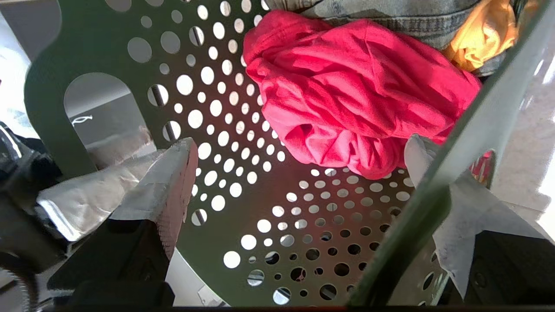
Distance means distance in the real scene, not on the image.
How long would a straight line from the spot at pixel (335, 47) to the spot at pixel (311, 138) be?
0.095 m.
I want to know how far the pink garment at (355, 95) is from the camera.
0.252 m.
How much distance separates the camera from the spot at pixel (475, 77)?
0.255 m.
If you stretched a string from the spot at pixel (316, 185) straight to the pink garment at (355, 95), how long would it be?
0.177 m.
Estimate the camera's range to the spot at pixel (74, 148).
0.213 m.
